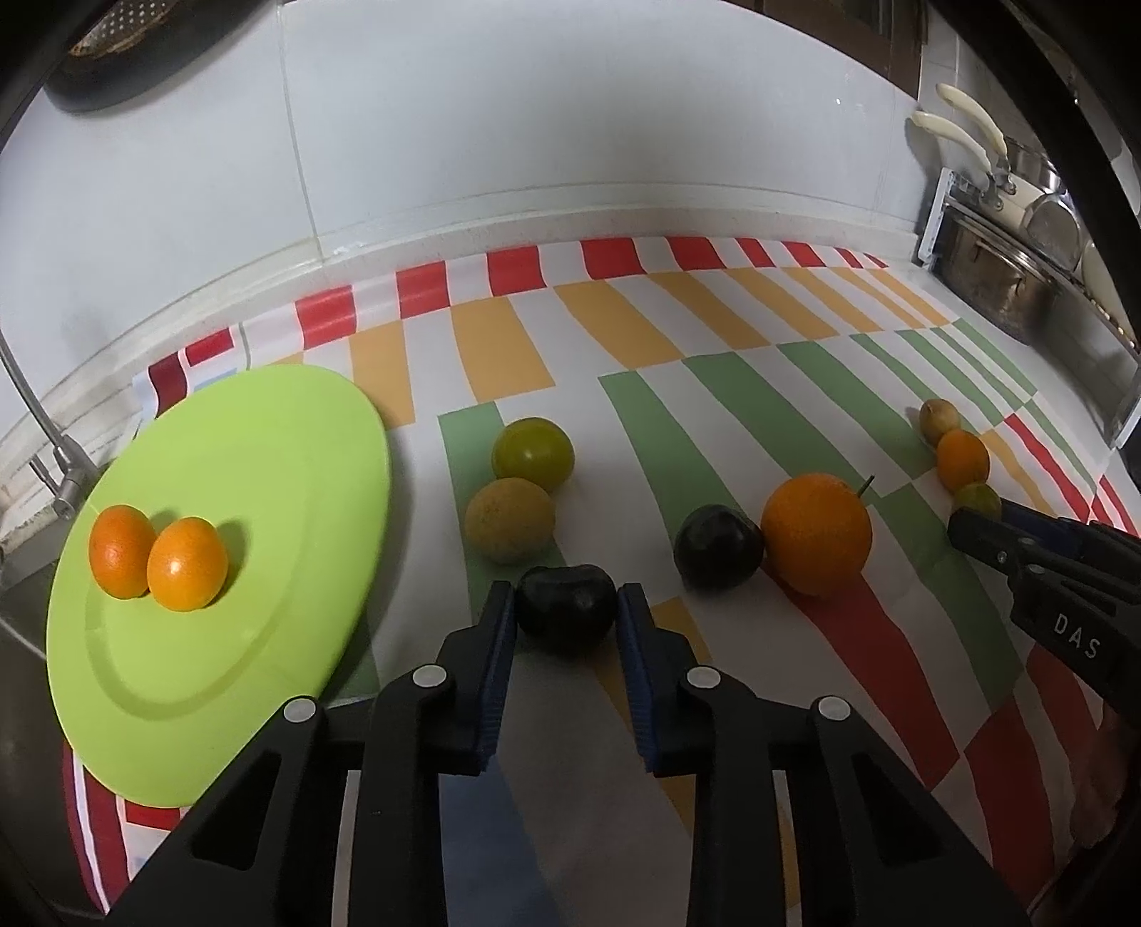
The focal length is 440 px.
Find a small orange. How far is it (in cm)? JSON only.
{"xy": [200, 577], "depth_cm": 11.3}
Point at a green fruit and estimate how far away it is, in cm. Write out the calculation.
Location: (533, 448)
Endpoints: (495, 441), (573, 462)
Size in pixels = √((573 - 495)² + (462 - 441)²) = 81 px
Physical size ≈ 2.8 cm
Distance from the camera = focal length × physical size / size in pixels = 440 × 2.8 / 81 = 15.2 cm
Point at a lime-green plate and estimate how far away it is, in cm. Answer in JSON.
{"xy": [279, 455], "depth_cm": 16.7}
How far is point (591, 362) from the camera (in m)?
0.216
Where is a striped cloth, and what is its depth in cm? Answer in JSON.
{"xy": [699, 371], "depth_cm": 21.1}
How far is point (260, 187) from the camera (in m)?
0.181
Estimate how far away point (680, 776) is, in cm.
9.7
